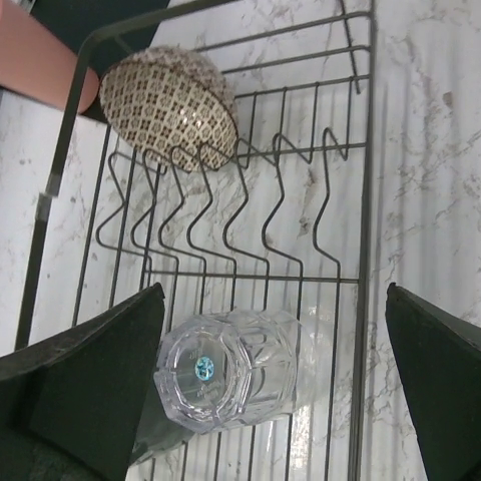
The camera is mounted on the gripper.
Taking the dish rack located at 268,230 as the fixed target, in which direction, right or left, must the speckled beige-brown patterned bowl located at 167,100 travel within the frame?
Right.
Tell me whether the dish rack located at 268,230 needs to go down or up in the image to reach the speckled beige-brown patterned bowl located at 167,100.
Up.
